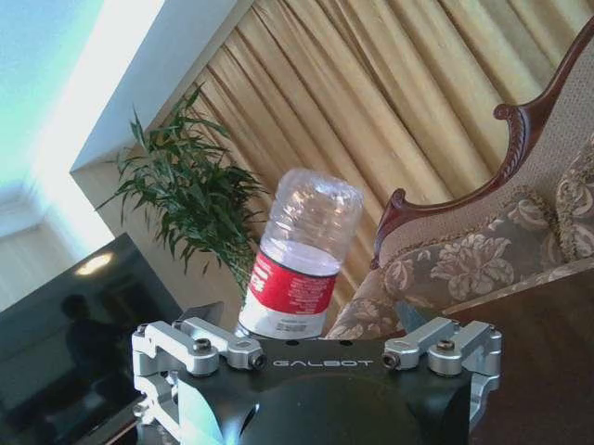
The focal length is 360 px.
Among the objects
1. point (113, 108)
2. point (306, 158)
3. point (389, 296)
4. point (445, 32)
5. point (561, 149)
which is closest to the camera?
point (561, 149)

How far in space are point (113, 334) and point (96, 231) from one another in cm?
75.3

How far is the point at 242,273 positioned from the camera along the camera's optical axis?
7.211 feet

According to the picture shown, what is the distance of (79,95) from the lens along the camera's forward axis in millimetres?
2099

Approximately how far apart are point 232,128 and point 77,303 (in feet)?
5.138

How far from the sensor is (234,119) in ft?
8.821

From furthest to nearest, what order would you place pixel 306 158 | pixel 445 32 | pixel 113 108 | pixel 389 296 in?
pixel 306 158 > pixel 113 108 > pixel 445 32 > pixel 389 296

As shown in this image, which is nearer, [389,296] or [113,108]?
[389,296]

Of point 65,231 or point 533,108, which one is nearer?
point 533,108

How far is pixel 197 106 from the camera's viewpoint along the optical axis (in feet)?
9.157

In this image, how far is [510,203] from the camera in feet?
4.532

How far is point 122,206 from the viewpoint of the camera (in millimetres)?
2364

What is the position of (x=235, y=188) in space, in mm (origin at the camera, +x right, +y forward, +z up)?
(-353, 2236, 221)

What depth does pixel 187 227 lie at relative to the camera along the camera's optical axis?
7.045 feet

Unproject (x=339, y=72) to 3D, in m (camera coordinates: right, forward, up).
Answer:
(0.286, 2.225, 0.935)

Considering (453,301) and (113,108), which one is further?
(113,108)

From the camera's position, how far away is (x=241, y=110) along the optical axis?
8.639 ft

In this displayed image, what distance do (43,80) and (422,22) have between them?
6.548 feet

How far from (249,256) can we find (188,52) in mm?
1347

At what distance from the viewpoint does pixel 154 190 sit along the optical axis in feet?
6.975

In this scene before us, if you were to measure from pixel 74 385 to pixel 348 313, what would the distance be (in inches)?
61.30

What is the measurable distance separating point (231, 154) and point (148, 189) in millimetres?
828

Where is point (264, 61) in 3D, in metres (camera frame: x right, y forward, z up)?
(-0.186, 2.421, 1.092)
